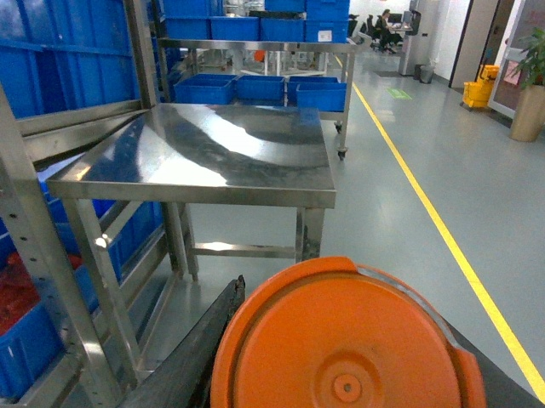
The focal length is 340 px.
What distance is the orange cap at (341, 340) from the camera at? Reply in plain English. The orange cap at (341, 340) appears at a camera distance of 2.5 in.
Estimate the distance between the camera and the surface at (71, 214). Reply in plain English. From where the picture was taken, the surface at (71, 214) is about 26.4 in away.
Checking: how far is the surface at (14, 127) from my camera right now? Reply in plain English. In camera coordinates, the surface at (14, 127) has a depth of 21.8 in.
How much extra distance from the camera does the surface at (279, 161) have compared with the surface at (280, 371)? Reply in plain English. In this image, the surface at (279, 161) is behind the surface at (280, 371) by roughly 27.3 in.
